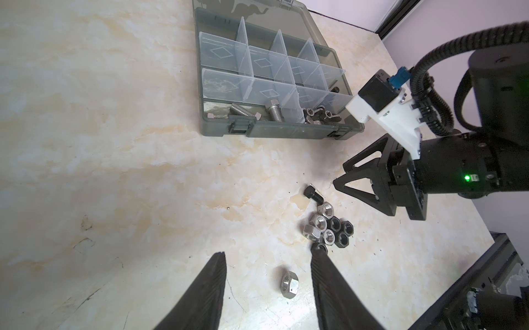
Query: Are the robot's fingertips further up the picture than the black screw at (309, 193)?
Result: no
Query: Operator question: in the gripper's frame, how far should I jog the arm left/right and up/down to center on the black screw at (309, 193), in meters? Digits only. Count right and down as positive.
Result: +0.070, +0.090
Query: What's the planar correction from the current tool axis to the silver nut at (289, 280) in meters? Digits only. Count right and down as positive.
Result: +0.029, +0.138
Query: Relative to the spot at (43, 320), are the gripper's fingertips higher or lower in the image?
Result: higher
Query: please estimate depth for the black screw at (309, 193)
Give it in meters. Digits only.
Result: 0.291
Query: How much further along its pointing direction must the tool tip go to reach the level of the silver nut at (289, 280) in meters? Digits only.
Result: 0.077
